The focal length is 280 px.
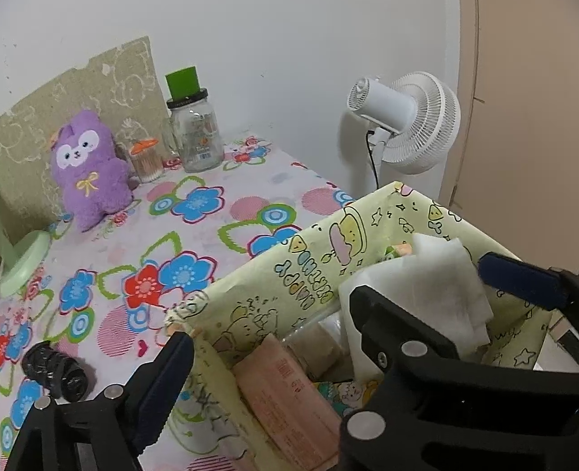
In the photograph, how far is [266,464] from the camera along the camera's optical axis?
87 millimetres

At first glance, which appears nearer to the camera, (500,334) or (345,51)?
(500,334)

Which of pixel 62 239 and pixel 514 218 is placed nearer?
pixel 62 239

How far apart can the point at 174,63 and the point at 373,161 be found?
523mm

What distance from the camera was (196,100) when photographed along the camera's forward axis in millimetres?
394

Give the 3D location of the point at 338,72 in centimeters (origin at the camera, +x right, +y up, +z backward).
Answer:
(13.2, 44.4, -64.9)

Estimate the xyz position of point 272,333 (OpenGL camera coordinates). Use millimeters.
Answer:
(-12, -69, -188)

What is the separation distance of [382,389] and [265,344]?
0.421 feet

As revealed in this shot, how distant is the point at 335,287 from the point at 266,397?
0.10m

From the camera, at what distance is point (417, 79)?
0.57m

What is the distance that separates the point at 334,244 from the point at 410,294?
0.200ft

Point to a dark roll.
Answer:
(54, 370)

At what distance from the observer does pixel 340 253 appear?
7.56 inches

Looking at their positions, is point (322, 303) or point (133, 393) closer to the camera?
point (133, 393)

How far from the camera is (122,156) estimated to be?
475 mm

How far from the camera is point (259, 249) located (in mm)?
307

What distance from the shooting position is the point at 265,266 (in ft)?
0.52

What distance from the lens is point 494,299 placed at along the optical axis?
0.15 meters
